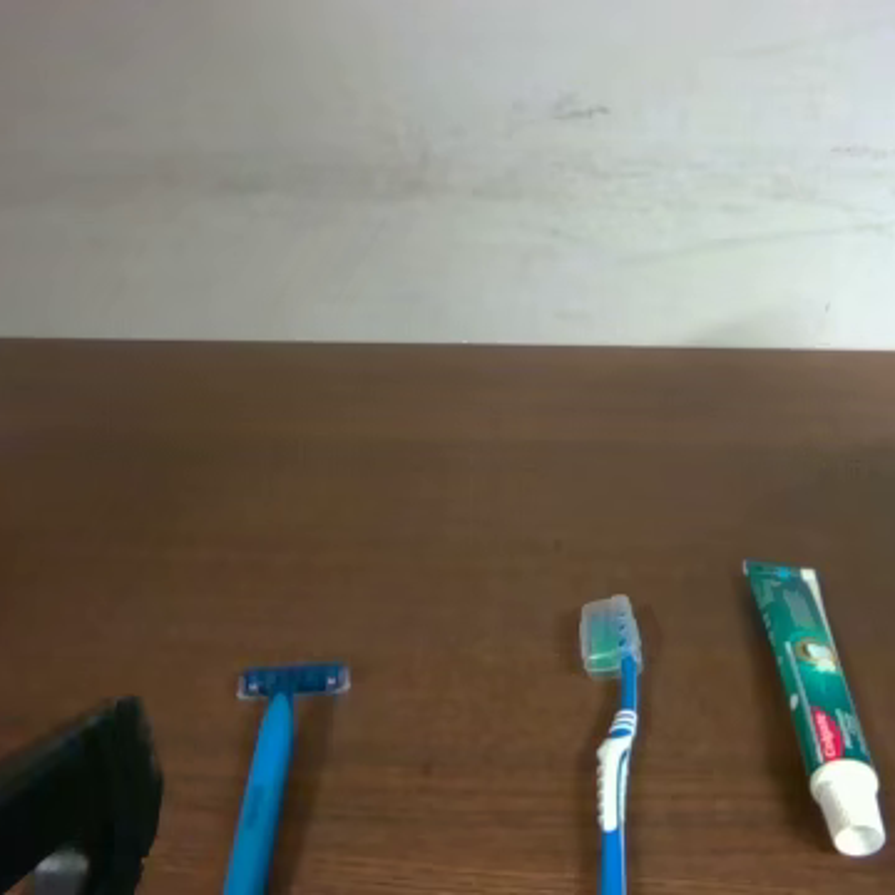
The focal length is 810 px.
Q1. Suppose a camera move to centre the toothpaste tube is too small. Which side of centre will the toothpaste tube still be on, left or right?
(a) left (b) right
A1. (b)

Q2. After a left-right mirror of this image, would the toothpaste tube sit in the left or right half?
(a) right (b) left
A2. (b)

